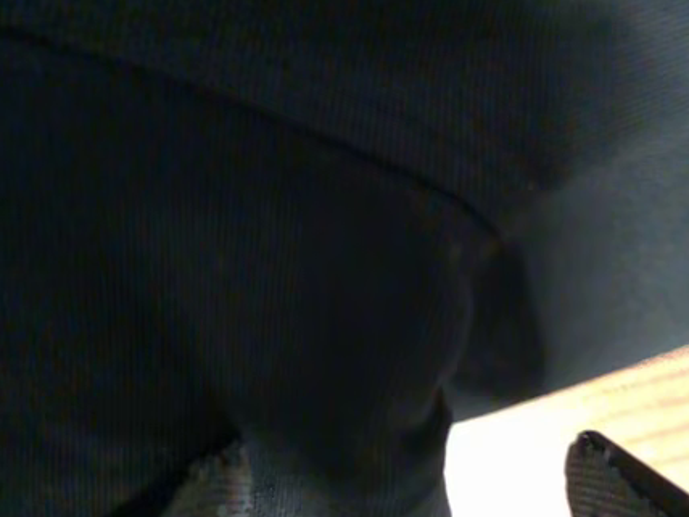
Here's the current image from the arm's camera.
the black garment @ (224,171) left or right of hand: left
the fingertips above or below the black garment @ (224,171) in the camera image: below
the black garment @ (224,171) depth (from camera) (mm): 88
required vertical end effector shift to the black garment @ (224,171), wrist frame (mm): up 49
